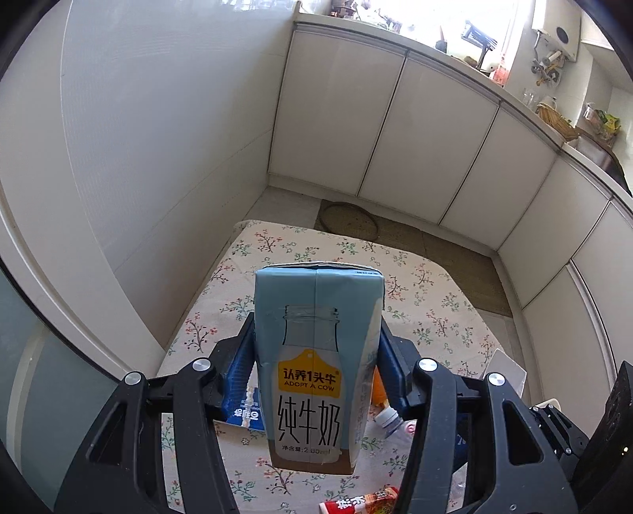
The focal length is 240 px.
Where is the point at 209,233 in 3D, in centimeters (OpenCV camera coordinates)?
(-29.4, -6.9, 62.6)

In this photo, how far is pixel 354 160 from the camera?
2.938 feet

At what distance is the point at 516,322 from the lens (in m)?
0.794

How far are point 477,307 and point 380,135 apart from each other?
78.2 cm

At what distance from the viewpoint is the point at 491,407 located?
5.1 cm

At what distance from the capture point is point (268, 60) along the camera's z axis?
54.3cm

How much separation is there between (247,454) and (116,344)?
19.1 cm

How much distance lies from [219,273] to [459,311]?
46.6 centimetres

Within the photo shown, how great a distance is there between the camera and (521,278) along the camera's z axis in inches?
31.73

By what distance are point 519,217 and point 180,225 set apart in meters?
1.343

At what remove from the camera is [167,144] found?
0.325 metres

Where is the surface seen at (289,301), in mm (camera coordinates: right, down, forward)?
(-10, 16, 90)

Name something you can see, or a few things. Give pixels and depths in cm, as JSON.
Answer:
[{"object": "milk carton", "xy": [312, 364], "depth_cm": 9.1}]

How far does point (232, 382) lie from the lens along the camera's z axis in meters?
0.074

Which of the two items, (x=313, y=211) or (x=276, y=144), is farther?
(x=313, y=211)

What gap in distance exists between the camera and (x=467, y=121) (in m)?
0.673

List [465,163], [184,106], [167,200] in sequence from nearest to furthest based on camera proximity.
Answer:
[184,106]
[167,200]
[465,163]

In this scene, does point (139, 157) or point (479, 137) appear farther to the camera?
point (479, 137)
